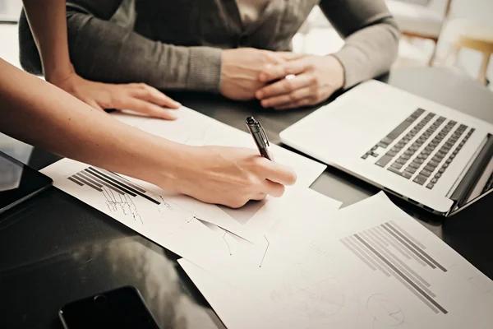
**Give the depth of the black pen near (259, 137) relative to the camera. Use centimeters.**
80.9 centimeters

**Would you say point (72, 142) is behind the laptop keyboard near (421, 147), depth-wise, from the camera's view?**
Nope

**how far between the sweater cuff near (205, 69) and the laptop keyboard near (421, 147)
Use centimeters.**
33.6 centimeters

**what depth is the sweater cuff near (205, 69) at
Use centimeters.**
101.4 centimeters

